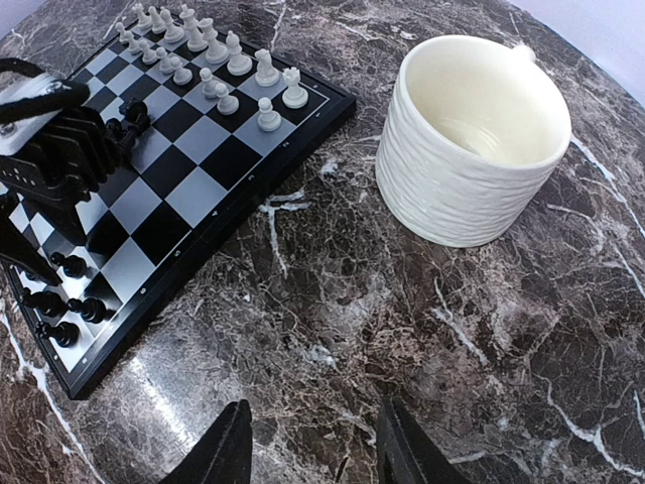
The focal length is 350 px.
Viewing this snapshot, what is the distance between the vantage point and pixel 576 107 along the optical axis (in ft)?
0.771

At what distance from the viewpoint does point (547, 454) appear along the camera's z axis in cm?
15.2

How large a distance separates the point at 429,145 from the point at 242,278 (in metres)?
0.131

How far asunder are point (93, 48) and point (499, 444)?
541 millimetres

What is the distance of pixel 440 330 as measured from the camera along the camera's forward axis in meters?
0.187

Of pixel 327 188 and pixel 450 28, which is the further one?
pixel 450 28

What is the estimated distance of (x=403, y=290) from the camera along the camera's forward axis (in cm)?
19.6

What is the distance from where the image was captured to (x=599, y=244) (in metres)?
0.193

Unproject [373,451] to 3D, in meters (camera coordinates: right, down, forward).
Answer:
(0.033, 0.116, 0.166)

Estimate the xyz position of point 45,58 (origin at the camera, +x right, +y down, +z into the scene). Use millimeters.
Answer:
(-370, -254, 331)

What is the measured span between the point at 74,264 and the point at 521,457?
12.21 inches

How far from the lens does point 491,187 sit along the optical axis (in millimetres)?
138

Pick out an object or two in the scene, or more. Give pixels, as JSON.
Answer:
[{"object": "cream mug", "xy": [474, 151]}]

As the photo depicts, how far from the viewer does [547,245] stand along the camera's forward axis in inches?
7.76

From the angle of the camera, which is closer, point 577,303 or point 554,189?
point 577,303

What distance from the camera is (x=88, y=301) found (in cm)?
18.2

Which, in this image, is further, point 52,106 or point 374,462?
point 374,462

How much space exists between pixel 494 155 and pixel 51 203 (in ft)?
0.754
